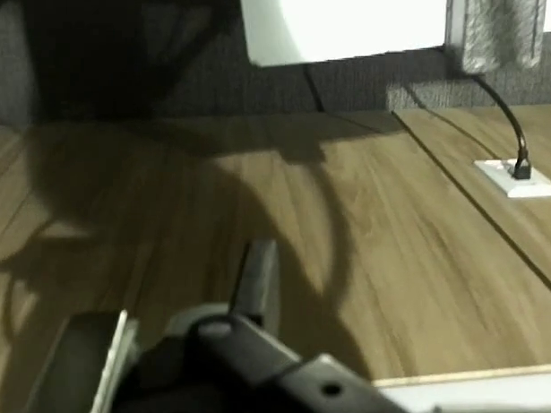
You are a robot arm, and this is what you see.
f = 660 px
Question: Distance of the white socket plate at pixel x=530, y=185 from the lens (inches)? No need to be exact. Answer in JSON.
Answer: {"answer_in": 36}

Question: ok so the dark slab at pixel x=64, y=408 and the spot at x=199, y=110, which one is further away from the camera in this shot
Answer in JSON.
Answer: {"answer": "spot at x=199, y=110"}

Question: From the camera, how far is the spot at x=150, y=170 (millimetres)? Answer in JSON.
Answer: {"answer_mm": 1064}

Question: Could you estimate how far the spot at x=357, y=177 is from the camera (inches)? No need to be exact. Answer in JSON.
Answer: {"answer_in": 39}

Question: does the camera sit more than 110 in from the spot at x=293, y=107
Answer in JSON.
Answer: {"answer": false}

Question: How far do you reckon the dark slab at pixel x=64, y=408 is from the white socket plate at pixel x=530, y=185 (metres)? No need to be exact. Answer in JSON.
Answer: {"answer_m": 0.92}

